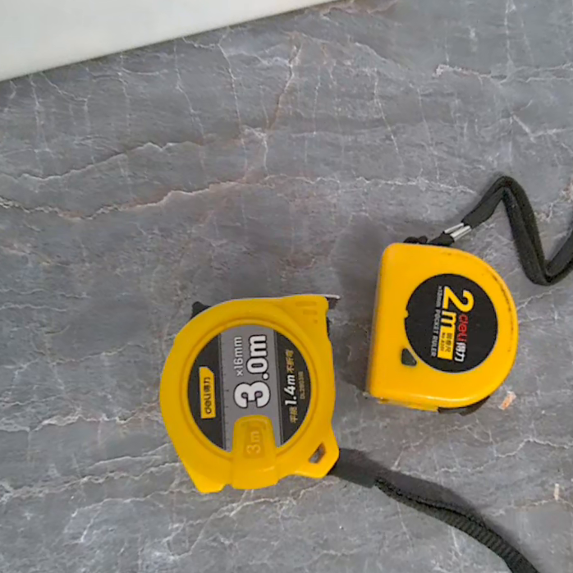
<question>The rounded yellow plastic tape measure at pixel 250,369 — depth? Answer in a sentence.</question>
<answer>The rounded yellow plastic tape measure at pixel 250,369 sits 18 cm from the camera.</answer>
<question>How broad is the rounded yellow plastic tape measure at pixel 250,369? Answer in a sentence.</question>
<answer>The width of the rounded yellow plastic tape measure at pixel 250,369 is 6 cm.</answer>
